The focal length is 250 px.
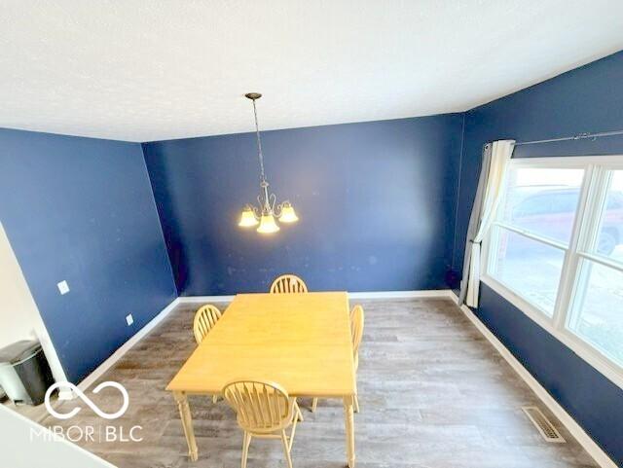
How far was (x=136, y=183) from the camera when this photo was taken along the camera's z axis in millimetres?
3623

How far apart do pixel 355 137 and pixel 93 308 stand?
3.78 metres

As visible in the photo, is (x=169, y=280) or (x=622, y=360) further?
(x=169, y=280)

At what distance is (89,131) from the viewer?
8.74 feet

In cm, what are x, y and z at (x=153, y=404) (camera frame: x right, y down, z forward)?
(-150, 162, 241)

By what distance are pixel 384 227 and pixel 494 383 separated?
2.10m

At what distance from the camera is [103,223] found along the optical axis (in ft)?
10.1

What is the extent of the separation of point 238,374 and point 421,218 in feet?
9.93

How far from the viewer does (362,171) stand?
3541 millimetres

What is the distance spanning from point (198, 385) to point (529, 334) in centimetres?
284

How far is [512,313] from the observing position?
255 cm

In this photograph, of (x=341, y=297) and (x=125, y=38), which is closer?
(x=125, y=38)

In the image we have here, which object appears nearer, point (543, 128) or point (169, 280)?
point (543, 128)

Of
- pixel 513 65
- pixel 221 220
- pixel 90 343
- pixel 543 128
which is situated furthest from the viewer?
pixel 221 220

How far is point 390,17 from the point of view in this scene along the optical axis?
3.31ft

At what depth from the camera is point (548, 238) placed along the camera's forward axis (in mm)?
2227

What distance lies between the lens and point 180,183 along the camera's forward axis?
3807mm

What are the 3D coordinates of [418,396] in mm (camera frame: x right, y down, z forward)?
(958, 1462, 2281)

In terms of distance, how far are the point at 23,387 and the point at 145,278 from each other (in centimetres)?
154

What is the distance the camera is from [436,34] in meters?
1.17

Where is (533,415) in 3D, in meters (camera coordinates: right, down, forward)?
(1.79, 1.47, 2.04)

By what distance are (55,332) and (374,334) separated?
10.9ft

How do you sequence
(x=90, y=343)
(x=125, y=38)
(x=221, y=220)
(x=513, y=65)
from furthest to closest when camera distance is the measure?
(x=221, y=220), (x=90, y=343), (x=513, y=65), (x=125, y=38)
